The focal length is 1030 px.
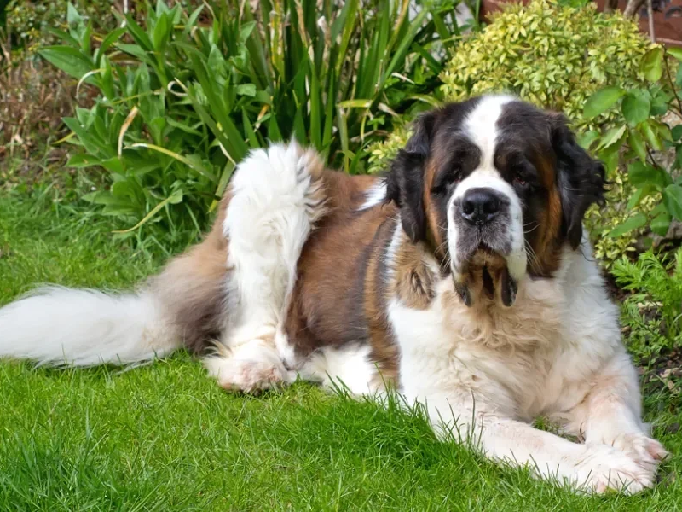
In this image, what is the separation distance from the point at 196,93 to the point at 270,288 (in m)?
1.53

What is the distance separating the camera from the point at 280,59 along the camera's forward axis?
17.6 feet

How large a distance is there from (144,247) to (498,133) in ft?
9.04

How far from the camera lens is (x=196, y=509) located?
9.20ft

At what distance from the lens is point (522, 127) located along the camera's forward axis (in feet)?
10.5

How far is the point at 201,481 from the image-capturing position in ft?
9.76

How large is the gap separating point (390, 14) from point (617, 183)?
1726 millimetres

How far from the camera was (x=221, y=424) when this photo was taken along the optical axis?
11.3ft

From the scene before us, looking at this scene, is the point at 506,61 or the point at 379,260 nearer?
the point at 379,260

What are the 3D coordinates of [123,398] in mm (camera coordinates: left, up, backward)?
(780, -511, -3655)

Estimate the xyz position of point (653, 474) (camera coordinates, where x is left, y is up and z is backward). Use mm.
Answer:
(-897, -628, -2975)

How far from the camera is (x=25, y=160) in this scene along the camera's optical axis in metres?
6.61

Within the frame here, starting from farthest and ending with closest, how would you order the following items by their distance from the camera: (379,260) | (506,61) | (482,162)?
(506,61)
(379,260)
(482,162)

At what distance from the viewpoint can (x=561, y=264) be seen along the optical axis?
3.31 meters

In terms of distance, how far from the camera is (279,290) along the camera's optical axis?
4.26 m

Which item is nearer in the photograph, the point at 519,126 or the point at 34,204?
the point at 519,126

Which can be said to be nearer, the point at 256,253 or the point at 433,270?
the point at 433,270

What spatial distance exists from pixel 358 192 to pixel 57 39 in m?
3.28

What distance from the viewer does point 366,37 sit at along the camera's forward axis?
561 centimetres

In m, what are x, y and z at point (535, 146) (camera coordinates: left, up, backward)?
(-0.60, 0.34, -3.18)

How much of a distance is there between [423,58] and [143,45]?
153cm

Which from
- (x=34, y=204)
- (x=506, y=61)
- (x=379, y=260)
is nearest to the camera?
(x=379, y=260)

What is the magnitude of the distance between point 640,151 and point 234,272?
1677 millimetres
